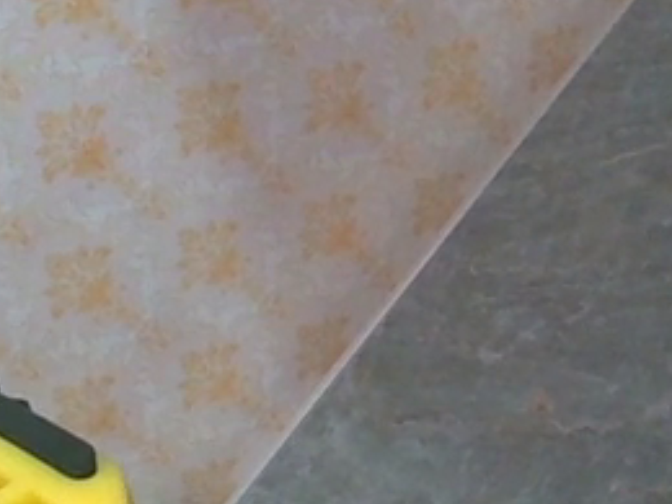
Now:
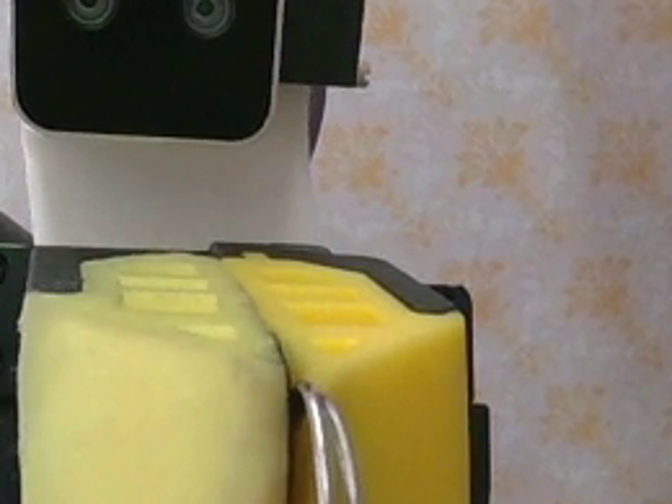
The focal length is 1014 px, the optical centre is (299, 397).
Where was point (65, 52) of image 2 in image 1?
moved
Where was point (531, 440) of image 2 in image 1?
[172, 288]
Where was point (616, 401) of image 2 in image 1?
[250, 234]
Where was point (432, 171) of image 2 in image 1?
[4, 13]
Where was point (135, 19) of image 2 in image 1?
moved
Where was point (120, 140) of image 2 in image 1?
moved
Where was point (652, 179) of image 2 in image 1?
out of view
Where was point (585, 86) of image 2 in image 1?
out of view
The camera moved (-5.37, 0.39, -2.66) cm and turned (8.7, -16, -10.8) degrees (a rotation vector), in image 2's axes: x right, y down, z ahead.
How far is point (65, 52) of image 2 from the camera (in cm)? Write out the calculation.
In image 1: it moved, so can't triangulate
Depth ≈ 15.6 cm
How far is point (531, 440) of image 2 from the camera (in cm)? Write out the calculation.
In image 1: (172, 288)
Lens distortion: small
Corrected for the turn = (172, 288) rotated by (-8.7, 16, 10.8) degrees = (464, 447)
Parallax in x = 464 - 531 = -67 px
Pixels from centre = 464 - 299 = 165 px
Depth = (focal length * move right - pixels from centre * move ahead) / parallax = (1014 * (-5.37) - 165 * (-2.66)) / (-67) = (-5445.18 - (-438.9)) / (-67) = -5006.28 / (-67) = 74.7 cm
